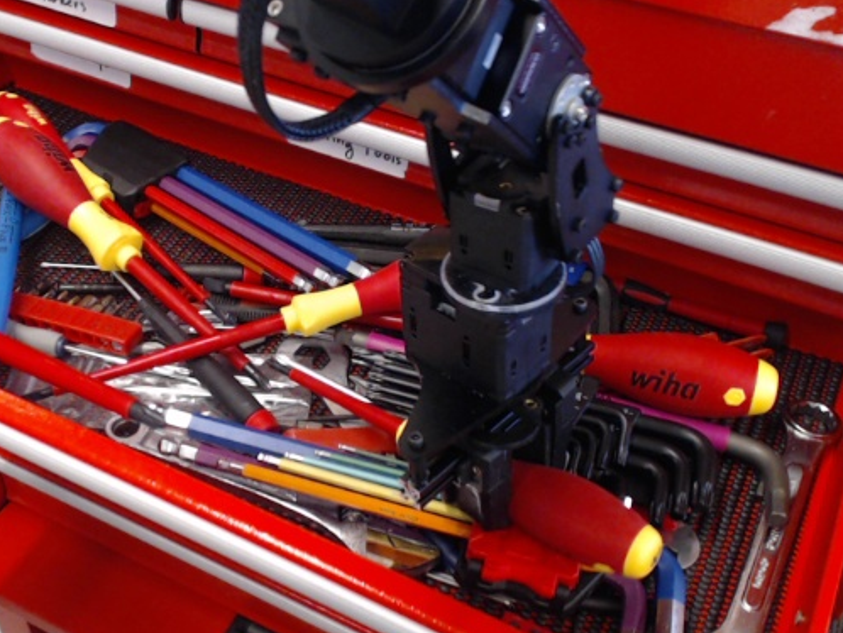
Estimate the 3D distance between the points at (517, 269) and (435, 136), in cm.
4.8
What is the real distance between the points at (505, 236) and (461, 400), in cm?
6.9
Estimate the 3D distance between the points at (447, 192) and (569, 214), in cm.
4.1
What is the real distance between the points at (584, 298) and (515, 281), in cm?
8.0
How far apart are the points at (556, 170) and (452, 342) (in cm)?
8.6
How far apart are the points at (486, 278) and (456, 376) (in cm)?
4.9
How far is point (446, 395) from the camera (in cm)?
35.7
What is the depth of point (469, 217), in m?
0.314
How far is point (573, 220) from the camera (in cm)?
30.2
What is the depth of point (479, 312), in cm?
32.3
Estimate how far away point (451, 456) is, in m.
0.360
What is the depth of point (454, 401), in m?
0.354
